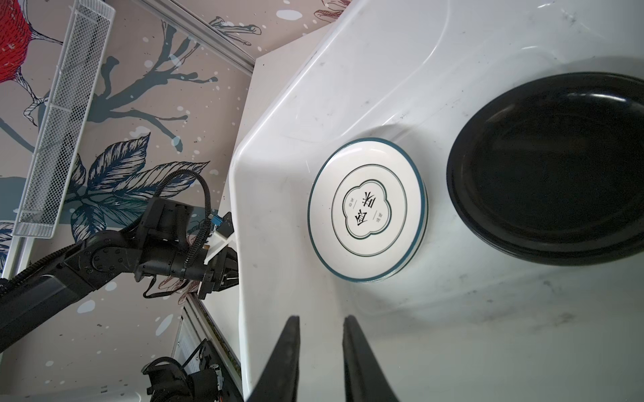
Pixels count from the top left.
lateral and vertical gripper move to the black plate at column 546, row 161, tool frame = 8.1 in to the right, 0.9 in up
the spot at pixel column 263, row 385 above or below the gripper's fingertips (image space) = below
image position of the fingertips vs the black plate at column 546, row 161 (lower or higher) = lower
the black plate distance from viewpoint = 7.9 in
